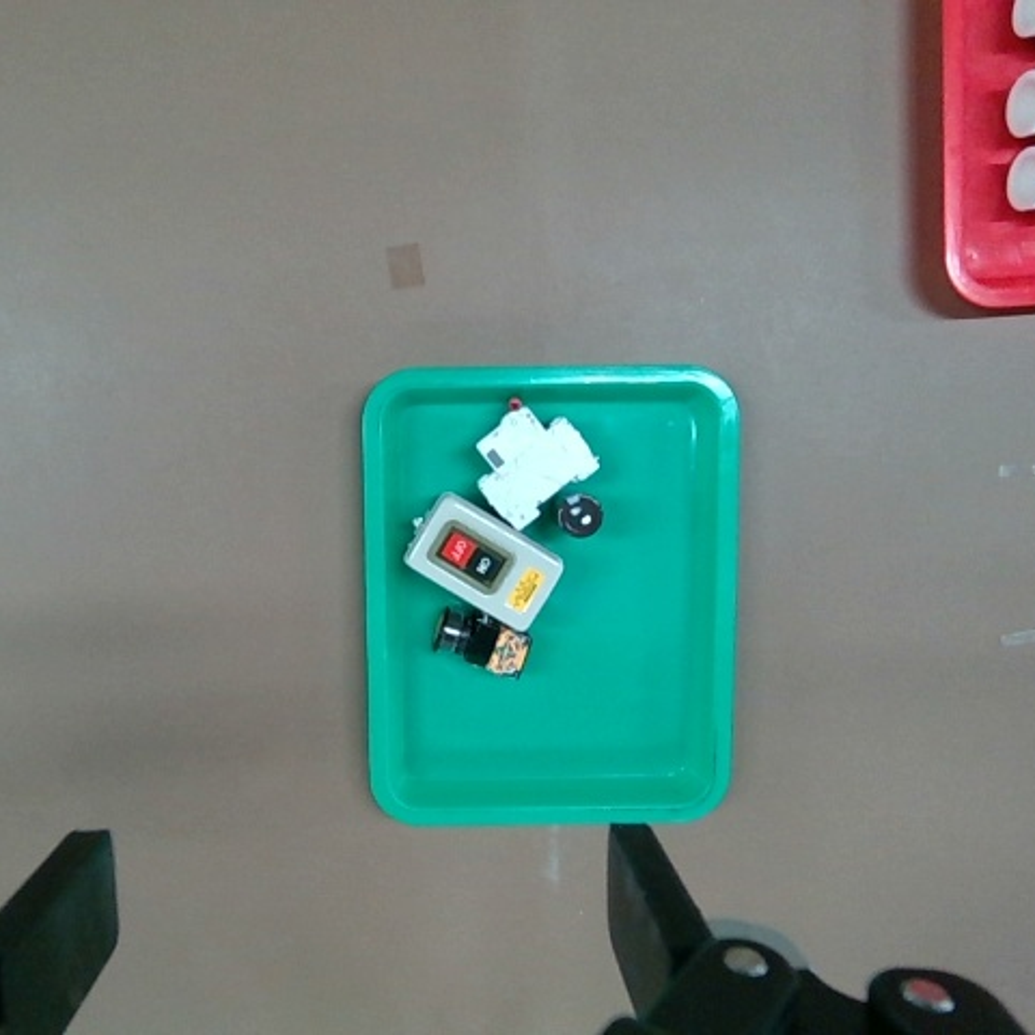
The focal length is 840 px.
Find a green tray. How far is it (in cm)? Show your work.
Pixel: (611, 732)
Edges: (550, 369), (550, 822)
Size in the image = 822 - 369 = 453 px
Real size ≈ 32.7 cm
Depth = focal length · real size / size in the image = 840 · 32.7 / 453 = 60.6 cm
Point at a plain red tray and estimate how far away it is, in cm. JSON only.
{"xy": [1008, 259], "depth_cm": 59.1}
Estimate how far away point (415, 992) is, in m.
0.651
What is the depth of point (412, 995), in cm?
65.2
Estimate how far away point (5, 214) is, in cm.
58.8
